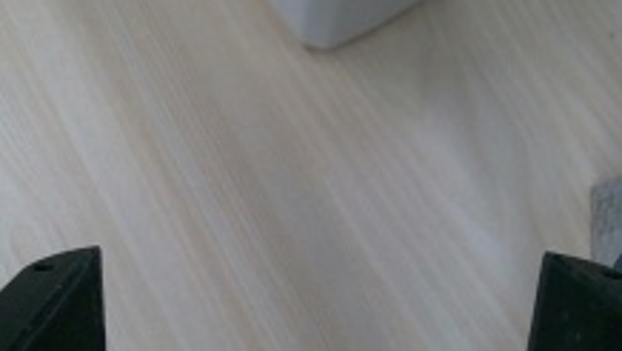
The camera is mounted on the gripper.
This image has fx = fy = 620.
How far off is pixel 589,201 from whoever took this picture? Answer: 0.26 m
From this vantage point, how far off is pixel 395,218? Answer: 0.25 m
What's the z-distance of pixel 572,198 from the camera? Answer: 0.26 m
